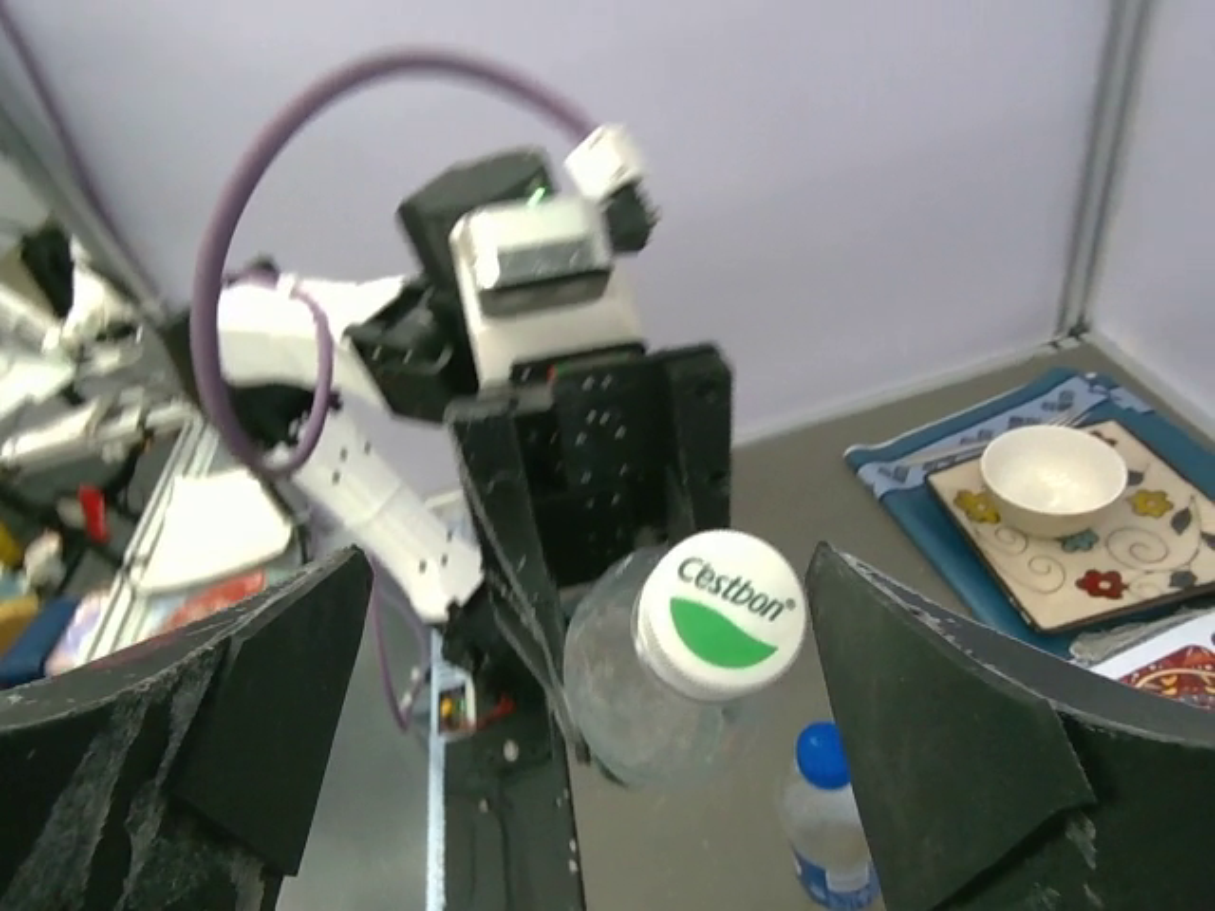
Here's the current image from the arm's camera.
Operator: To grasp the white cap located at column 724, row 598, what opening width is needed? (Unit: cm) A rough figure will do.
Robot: Around 3 centimeters
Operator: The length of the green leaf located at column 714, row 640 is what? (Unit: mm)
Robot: Around 18 millimeters
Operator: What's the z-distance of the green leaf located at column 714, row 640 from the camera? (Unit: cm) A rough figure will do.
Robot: Around 14 centimeters
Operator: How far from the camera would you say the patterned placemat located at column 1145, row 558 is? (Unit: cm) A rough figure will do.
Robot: Around 66 centimeters
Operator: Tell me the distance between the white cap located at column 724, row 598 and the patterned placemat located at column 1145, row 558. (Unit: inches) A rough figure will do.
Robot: Around 27 inches
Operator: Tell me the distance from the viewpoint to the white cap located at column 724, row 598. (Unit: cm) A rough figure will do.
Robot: Around 14 centimeters
